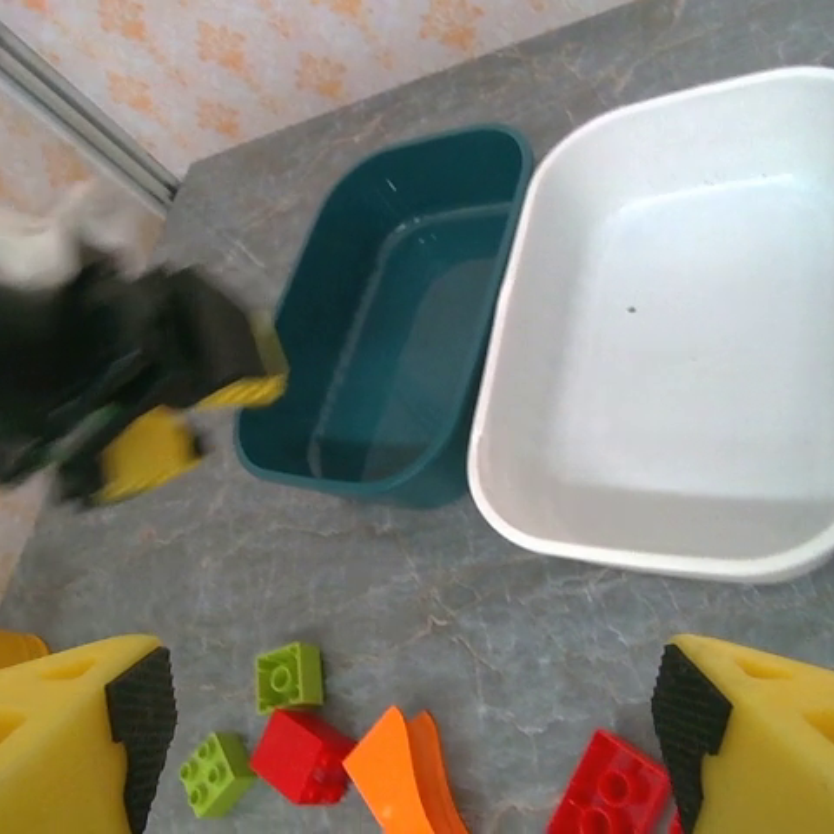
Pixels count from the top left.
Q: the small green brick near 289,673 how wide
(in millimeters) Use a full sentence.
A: The estimated width of the small green brick near 289,673 is 38 millimeters.
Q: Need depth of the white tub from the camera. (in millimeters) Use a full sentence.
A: The white tub is at a depth of 337 millimeters.
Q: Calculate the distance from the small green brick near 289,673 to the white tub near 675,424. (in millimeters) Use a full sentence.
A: The small green brick near 289,673 and the white tub near 675,424 are 243 millimeters apart.
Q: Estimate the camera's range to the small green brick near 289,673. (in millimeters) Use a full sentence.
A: In this image, the depth of the small green brick near 289,673 is roughly 372 millimeters.
